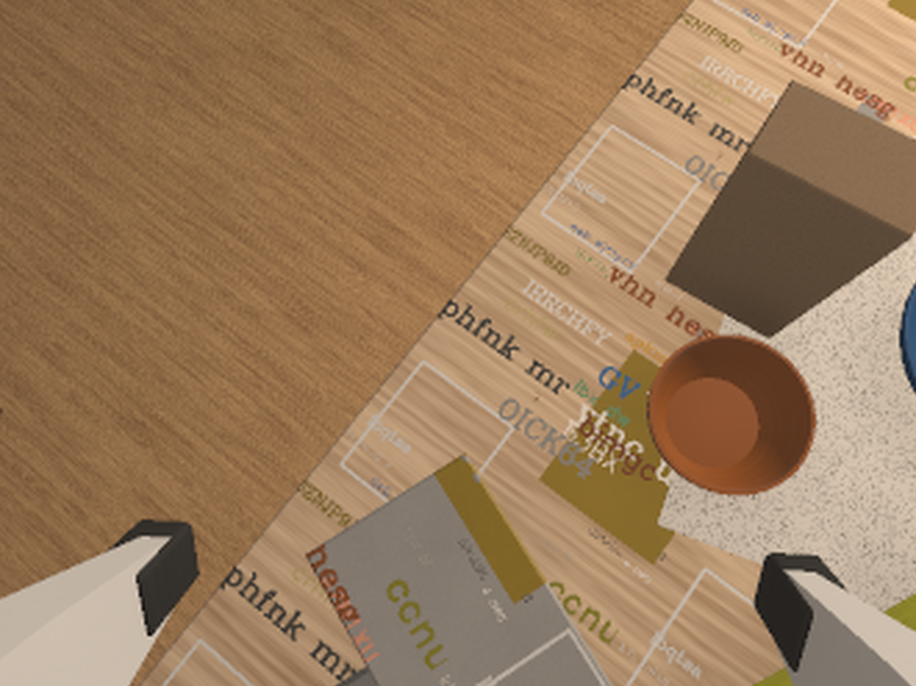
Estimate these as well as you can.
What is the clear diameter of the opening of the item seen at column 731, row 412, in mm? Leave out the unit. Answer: 87
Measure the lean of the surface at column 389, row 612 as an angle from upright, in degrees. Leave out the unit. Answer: 90
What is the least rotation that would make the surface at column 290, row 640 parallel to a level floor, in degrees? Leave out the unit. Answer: 0
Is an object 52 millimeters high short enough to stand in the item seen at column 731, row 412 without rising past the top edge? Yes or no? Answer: No
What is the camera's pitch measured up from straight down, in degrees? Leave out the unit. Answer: 18
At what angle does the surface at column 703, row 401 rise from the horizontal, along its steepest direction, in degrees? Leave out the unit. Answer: 0
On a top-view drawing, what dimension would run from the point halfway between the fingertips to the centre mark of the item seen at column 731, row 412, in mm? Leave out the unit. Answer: 148
